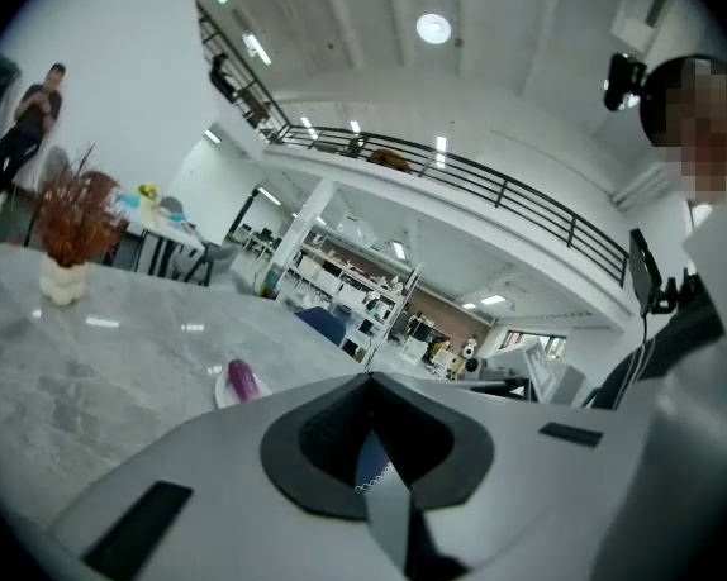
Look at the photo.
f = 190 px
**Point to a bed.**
I'd need a view that shows the bed, and this one doesn't.

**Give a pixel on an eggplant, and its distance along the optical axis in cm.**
(243,380), 34 cm

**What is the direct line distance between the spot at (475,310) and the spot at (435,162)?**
417 cm

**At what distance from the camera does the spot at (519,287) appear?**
335 cm

